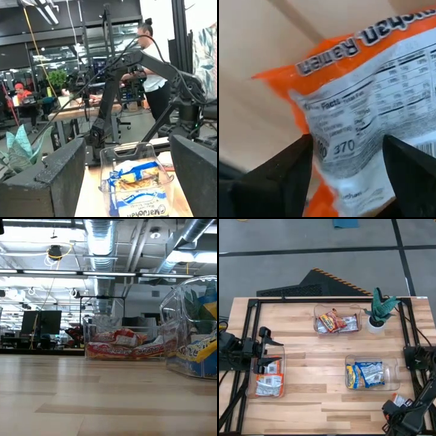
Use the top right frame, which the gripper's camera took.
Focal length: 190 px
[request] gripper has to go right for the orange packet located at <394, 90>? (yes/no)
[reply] Yes.
